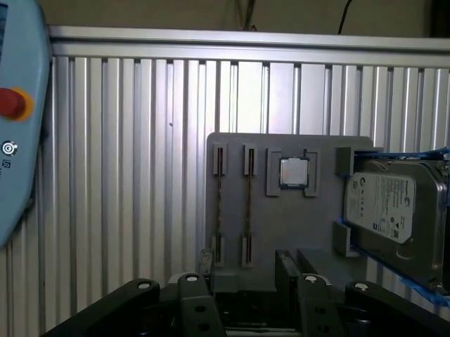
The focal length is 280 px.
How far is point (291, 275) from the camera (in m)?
0.12
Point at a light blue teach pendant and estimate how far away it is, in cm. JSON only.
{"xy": [18, 141], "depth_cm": 30.9}
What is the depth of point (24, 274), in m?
0.35
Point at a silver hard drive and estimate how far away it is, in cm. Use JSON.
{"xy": [393, 210], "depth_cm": 25.1}
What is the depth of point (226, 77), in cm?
34.3
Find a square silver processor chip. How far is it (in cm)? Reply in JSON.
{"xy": [293, 172], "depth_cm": 33.2}
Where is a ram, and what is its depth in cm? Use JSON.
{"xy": [219, 204], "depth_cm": 34.2}
